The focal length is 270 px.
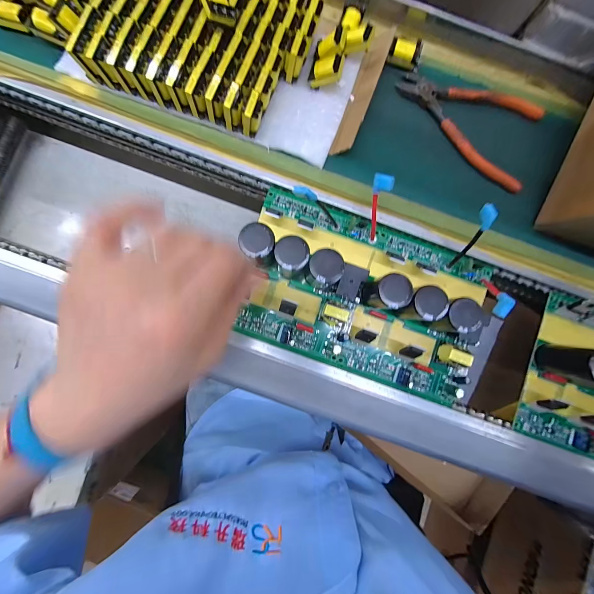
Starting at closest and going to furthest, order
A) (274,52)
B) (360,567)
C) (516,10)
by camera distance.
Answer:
1. (360,567)
2. (274,52)
3. (516,10)

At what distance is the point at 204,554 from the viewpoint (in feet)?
0.55

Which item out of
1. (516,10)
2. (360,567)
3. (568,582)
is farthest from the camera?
(568,582)

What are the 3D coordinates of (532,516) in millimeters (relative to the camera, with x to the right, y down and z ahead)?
(410, 383, 471)

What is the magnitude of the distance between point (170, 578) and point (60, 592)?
0.165 ft

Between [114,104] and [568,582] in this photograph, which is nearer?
[114,104]

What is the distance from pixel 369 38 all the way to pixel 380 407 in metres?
0.34

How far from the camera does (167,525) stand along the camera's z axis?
0.569ft

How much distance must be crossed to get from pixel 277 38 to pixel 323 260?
0.648ft

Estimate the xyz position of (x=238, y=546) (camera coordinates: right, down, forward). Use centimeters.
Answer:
(-4.0, 17.1, 18.6)

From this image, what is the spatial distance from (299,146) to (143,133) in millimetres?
159

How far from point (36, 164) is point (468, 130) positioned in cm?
55.8

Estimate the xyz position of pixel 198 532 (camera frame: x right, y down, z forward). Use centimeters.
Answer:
(-6.4, 15.3, 17.6)

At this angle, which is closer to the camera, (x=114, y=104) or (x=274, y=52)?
(x=274, y=52)

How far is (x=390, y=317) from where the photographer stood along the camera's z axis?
0.27 m

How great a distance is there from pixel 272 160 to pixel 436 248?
7.35 inches

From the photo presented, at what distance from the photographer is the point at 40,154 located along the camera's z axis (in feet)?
1.24

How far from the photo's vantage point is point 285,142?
0.26 meters

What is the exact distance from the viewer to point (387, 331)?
0.887 feet

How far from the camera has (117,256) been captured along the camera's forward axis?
134 millimetres

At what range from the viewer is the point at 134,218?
14.4 centimetres

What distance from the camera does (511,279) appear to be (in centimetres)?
28.0

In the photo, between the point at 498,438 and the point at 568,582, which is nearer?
the point at 498,438
